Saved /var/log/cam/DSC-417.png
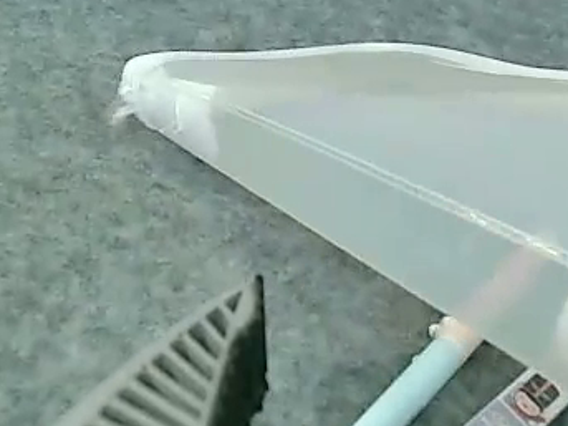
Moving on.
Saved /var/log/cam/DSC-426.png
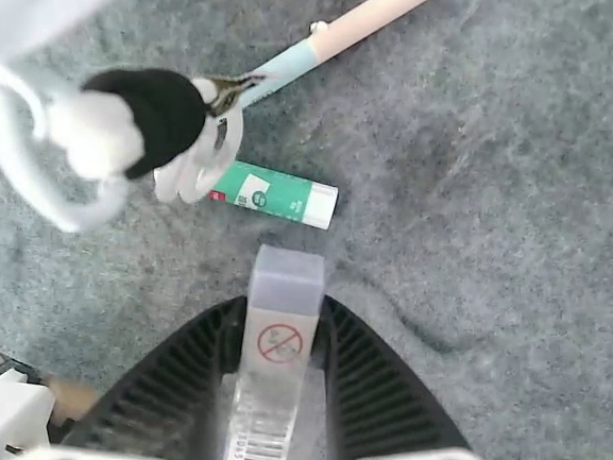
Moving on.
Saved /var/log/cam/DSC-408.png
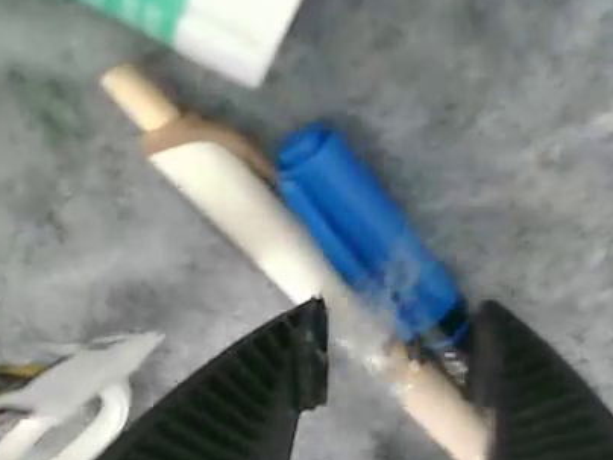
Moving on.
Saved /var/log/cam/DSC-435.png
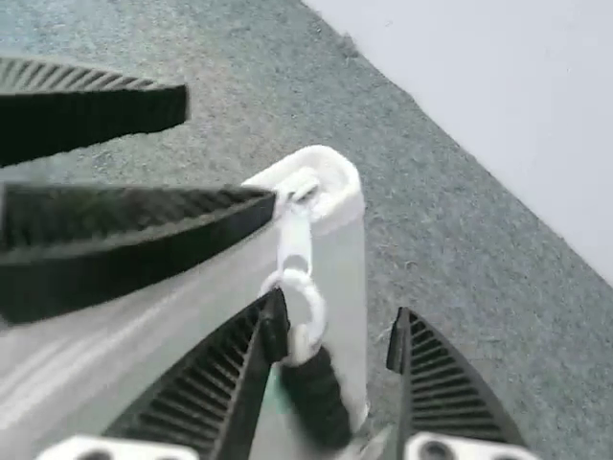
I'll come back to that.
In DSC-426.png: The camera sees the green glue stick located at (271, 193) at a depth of 214 millimeters.
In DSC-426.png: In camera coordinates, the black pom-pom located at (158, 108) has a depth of 119 millimeters.
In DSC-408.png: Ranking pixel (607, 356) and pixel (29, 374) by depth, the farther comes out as pixel (607, 356).
